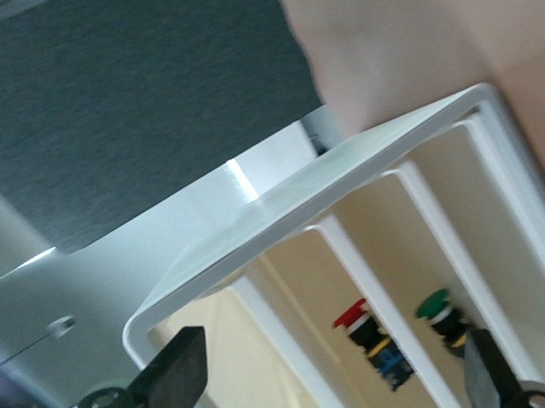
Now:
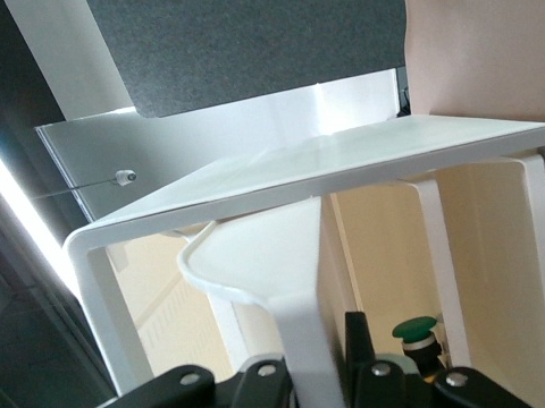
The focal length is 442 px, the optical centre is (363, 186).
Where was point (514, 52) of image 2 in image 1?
[422, 47]
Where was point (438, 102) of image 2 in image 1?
[368, 117]
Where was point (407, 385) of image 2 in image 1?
on the gripper
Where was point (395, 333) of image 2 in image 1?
[419, 315]
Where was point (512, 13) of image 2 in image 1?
[409, 18]
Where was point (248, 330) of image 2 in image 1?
[305, 344]
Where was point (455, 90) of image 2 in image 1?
[380, 100]
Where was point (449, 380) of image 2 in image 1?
on the gripper
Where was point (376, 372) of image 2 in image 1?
on the gripper
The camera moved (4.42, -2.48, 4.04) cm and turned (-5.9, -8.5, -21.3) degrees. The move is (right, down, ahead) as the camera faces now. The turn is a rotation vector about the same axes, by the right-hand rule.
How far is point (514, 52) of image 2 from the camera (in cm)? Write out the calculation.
In image 1: (422, 47)
Lens distortion: small
Without the rotation = (422, 47) rotated by (5.9, 8.5, 21.3) degrees = (552, 36)
Shift in x = 552 − 514 = 38 px
Pixels from centre = 552 − 363 = 189 px
Depth = (focal length × move right − pixels from centre × move ahead) / shift = (442 × 4.42 − 189 × 4.04) / 38 = (1953.64 − 763.56) / 38 = 1190.08 / 38 = 31.3 cm
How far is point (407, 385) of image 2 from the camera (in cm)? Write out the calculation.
In image 1: it moves with the camera, so can't triangulate
Estimated depth ≈ 11.5 cm
